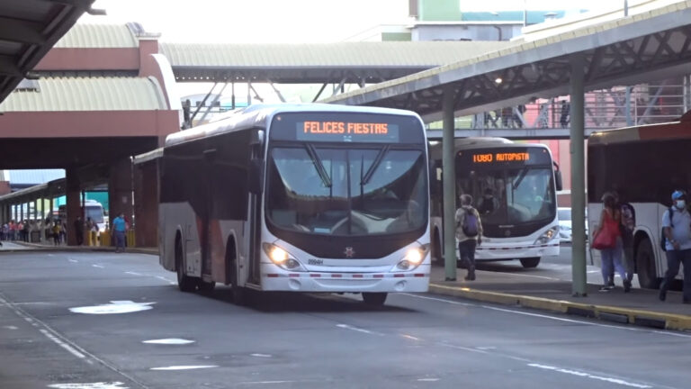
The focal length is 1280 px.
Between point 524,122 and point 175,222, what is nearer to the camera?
point 175,222

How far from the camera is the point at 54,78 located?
191 ft

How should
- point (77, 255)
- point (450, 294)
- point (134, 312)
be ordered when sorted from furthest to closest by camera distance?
1. point (77, 255)
2. point (450, 294)
3. point (134, 312)

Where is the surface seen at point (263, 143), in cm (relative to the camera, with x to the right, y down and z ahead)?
(-123, -76, 1906)

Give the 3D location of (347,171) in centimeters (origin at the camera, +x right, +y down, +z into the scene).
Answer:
(3, -35, 1927)

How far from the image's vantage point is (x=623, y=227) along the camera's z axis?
922 inches

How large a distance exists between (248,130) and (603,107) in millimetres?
31928

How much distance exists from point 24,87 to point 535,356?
21.4 m

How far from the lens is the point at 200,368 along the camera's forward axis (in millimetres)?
12648

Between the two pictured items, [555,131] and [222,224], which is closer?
[222,224]

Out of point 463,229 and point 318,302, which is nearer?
point 318,302

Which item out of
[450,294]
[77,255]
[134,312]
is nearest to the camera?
[134,312]

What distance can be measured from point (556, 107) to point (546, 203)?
3079 centimetres

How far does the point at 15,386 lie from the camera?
11664 millimetres

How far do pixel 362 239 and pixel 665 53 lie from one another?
21.4 ft

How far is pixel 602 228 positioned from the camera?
22453 mm

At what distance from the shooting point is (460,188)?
108 ft

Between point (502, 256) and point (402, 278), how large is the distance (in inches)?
483

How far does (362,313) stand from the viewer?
19.5 metres

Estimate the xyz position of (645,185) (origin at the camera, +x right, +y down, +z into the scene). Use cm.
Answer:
(553, -17, 2358)

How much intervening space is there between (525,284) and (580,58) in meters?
5.92

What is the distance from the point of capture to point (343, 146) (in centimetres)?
1934

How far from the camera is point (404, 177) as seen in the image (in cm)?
1953
